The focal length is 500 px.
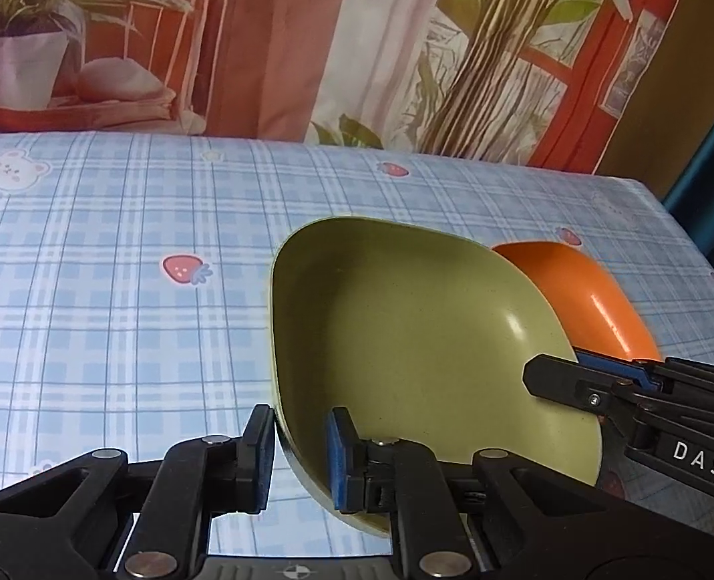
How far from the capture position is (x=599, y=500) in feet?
0.25

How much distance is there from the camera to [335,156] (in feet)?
1.29

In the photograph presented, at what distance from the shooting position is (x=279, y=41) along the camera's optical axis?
0.40 meters

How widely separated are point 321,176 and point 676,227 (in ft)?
1.48

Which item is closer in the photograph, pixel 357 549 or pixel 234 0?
pixel 357 549

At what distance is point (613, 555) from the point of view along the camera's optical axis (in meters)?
0.06

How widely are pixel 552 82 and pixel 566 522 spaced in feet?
1.67

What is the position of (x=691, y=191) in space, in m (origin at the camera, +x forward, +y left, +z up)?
(0.637, -0.518, 0.150)

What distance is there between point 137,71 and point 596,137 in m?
0.50

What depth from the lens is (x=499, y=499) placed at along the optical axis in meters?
0.08

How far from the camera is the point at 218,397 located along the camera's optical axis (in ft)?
0.73

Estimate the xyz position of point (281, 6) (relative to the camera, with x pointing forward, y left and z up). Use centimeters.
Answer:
(37.6, 5.8, 24.1)

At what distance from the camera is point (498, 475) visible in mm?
87

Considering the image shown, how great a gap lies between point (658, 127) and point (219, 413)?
2.100 feet

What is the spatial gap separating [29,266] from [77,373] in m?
0.08

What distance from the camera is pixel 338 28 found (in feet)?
1.32

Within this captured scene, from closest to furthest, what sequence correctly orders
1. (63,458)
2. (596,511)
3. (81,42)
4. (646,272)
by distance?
(596,511) < (63,458) < (81,42) < (646,272)

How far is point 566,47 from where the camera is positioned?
0.45 meters

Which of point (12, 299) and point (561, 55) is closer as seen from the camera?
point (12, 299)

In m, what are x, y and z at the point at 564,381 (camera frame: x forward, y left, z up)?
(0.185, -0.082, -0.035)

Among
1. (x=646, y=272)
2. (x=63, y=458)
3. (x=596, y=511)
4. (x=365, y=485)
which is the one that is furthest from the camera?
(x=646, y=272)

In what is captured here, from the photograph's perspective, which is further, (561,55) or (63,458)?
(561,55)

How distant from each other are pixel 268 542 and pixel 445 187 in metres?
0.31
